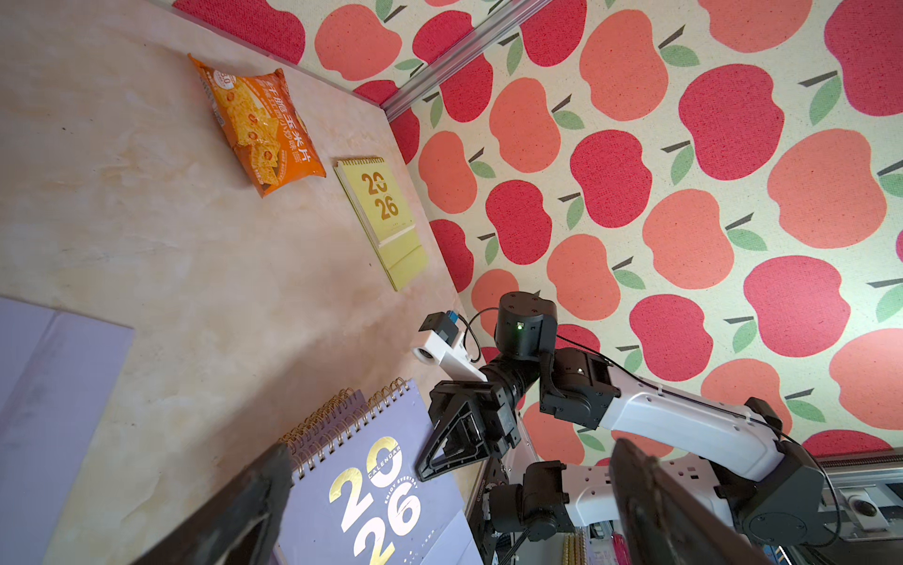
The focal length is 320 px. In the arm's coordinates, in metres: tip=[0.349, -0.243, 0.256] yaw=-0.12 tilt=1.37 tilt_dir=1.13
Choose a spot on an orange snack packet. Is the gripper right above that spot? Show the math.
Orange snack packet: pixel (255, 112)
Where the gripper would land: (119, 519)
Gap right in the picture ≈ -0.080 m (as if seen from straight overhead; perspective puts the point's pixel right of the landing spot)
Gap up in the picture ≈ 0.321 m
Picture right, in the arm's axes = (cos(yaw), sin(yaw)) = (cos(-0.12), sin(-0.12)) = (0.993, -0.120)
Picture up, in the arm's axes = (-sin(yaw), cos(yaw)) = (0.120, 0.993)
Move = gap right × picture right + gap up × picture up = -0.080 × (0.993, -0.120) + 0.321 × (0.120, 0.993) = (-0.041, 0.328) m
Goal = tip + move = (0.349, -0.243) + (-0.041, 0.328) = (0.308, 0.085) m
Length of the move = √((-0.041)² + 0.328²) = 0.331 m
Lined up (within 0.02 m)? 0.331 ≥ 0.02, so no
